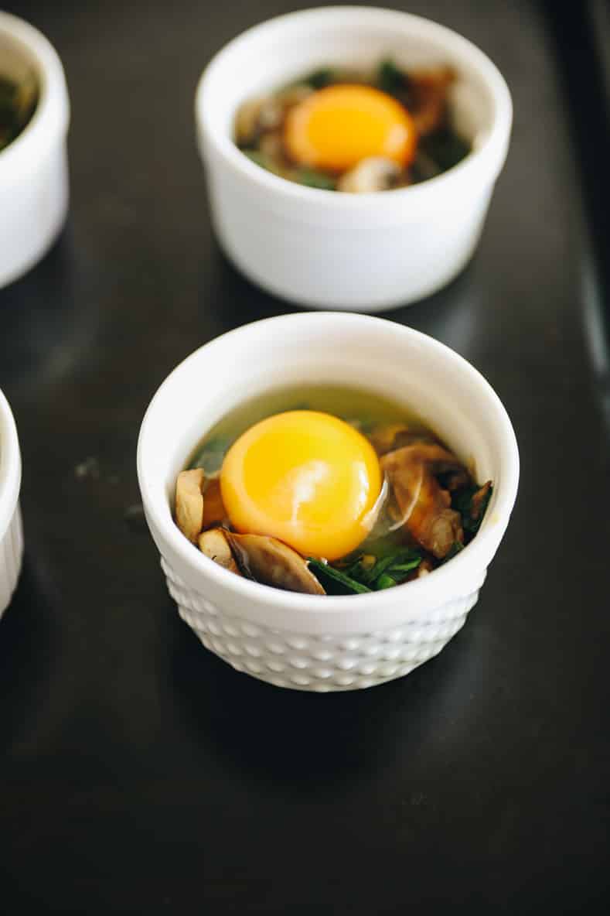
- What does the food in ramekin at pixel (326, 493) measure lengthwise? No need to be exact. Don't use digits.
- seventy-five millimetres
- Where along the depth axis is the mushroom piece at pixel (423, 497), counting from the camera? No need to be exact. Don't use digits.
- four hundred eleven millimetres
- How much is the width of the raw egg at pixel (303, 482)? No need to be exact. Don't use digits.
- thirty-eight millimetres
